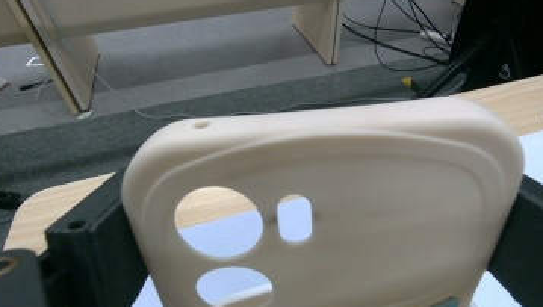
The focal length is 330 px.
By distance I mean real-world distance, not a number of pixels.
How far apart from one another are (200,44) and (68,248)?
2056 millimetres

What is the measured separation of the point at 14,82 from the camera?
1.726m

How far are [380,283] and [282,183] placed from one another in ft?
0.125

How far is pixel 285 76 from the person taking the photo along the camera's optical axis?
5.452ft

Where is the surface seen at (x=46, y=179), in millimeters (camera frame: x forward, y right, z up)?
(1243, -833, -95)

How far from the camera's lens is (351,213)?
0.072 meters

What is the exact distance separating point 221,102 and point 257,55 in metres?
0.459

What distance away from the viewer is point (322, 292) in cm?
8.1

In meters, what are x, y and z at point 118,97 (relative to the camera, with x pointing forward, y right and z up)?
(1.598, -0.732, 0.270)

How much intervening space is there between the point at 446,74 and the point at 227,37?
50.56 inches

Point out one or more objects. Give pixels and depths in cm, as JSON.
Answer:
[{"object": "cream phone case", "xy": [357, 185], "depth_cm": 6.9}]

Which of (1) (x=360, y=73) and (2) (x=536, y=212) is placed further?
(1) (x=360, y=73)

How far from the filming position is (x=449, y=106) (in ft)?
0.222

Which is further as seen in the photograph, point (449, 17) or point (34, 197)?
point (449, 17)

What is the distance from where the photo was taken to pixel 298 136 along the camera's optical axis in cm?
6.4

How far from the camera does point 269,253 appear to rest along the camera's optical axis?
7.7 centimetres

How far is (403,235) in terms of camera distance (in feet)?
0.245

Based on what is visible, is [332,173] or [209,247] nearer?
[332,173]
